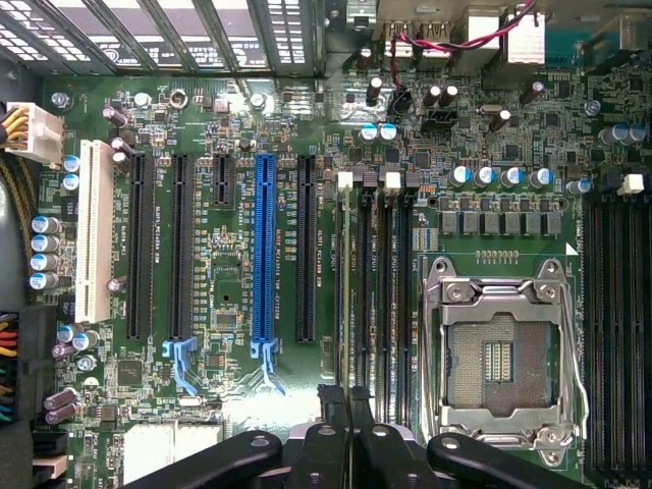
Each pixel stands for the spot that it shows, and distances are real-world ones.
As the crow flies, the spot at pixel (489, 156) to the spot at pixel (443, 381) is 4.5 inches.
Seen from the camera, the spot at pixel (443, 381) lies at a depth of 7.7 inches.
The spot at pixel (489, 156) sits 8.0 inches from the camera.
The straight-line distance between the spot at pixel (272, 222) and the spot at pixel (201, 22) is 3.5 inches.
